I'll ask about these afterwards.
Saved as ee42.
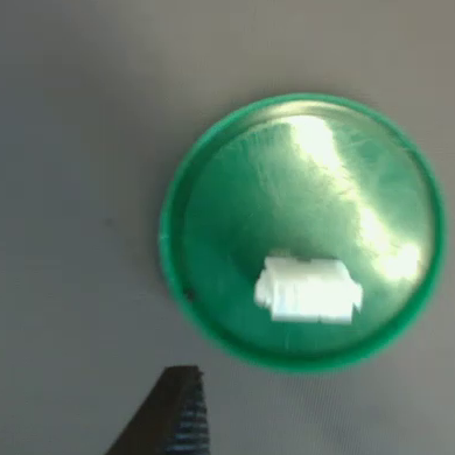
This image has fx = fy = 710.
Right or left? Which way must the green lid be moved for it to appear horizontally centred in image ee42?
left
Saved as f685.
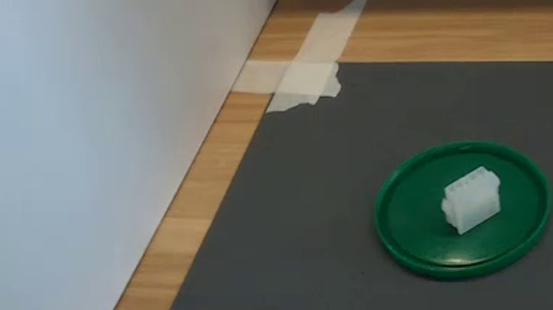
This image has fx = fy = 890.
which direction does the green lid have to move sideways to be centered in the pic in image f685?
left
